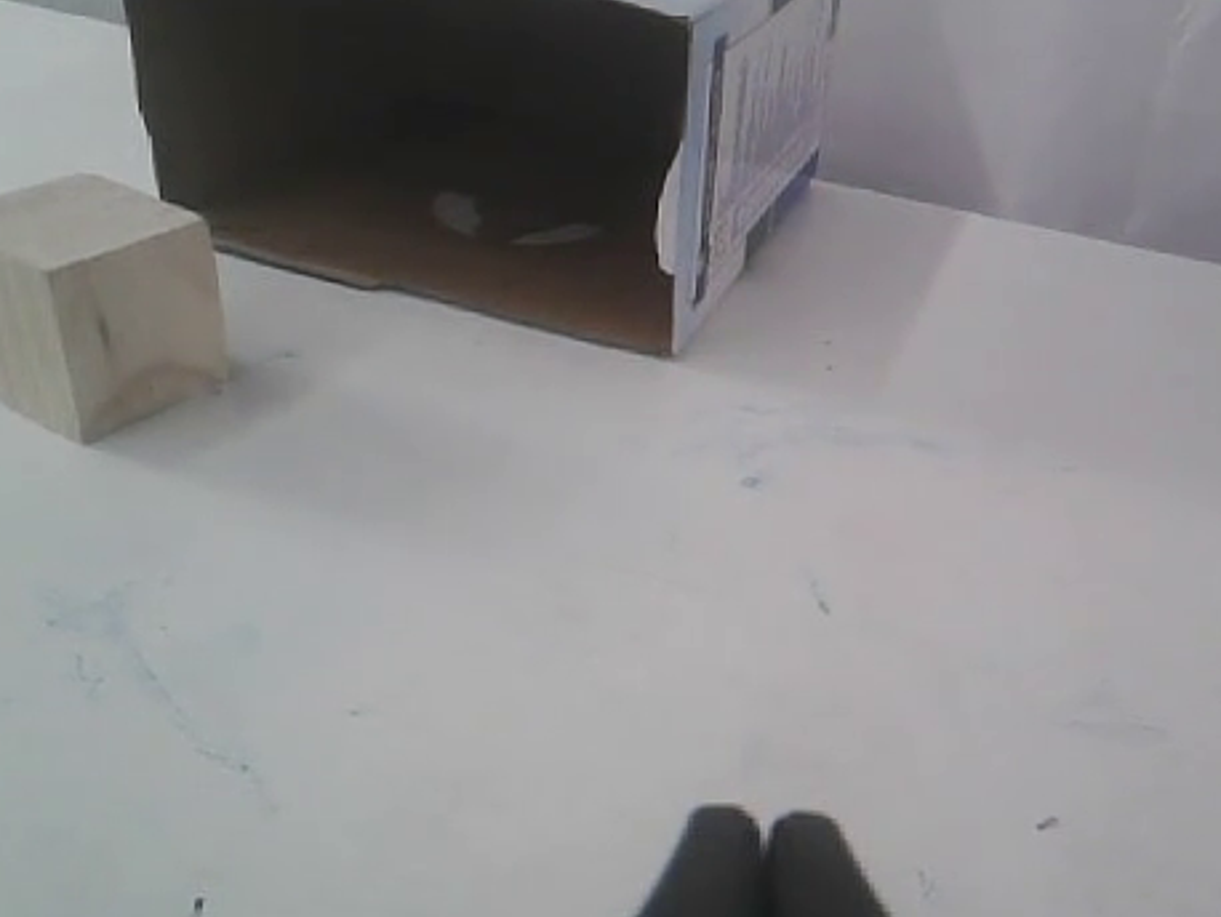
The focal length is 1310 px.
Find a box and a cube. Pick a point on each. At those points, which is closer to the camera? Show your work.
Box: at (761, 97), depth ≈ 56.4 cm
Cube: at (78, 302), depth ≈ 42.2 cm
Compare the depths: 42.2 < 56.4
Closer to the camera: cube
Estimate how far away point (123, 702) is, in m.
0.35
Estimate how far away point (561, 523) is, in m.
0.44
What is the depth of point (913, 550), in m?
0.45
